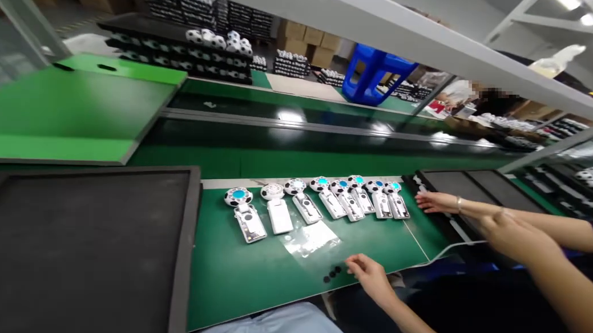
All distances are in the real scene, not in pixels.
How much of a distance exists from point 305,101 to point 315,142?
38.4cm

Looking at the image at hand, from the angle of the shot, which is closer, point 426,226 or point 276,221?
point 276,221

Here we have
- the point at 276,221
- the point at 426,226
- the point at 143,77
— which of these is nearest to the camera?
the point at 276,221

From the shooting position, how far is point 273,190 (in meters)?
0.480

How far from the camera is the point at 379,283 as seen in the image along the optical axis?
0.978 ft

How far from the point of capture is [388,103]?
1535mm

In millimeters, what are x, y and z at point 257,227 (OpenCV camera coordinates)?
(-87, 185, 415)

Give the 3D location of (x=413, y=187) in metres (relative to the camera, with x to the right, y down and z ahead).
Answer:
(0.466, 0.112, 0.651)

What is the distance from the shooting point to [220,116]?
78.2cm

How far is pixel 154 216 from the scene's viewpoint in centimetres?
35.4

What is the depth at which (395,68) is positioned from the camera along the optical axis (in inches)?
39.93

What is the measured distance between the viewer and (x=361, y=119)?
1.220m

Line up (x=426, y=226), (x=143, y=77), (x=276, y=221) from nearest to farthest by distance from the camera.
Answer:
(x=276, y=221)
(x=426, y=226)
(x=143, y=77)

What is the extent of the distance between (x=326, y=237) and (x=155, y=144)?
696mm

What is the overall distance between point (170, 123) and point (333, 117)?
940 mm

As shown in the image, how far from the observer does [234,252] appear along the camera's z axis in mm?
396

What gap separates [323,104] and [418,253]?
1056mm

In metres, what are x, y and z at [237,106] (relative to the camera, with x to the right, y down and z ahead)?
(-0.381, -0.526, 1.257)

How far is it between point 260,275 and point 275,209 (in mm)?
181

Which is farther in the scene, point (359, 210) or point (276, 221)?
point (359, 210)

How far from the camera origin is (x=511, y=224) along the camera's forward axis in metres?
0.283

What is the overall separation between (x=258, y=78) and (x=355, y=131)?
0.721m
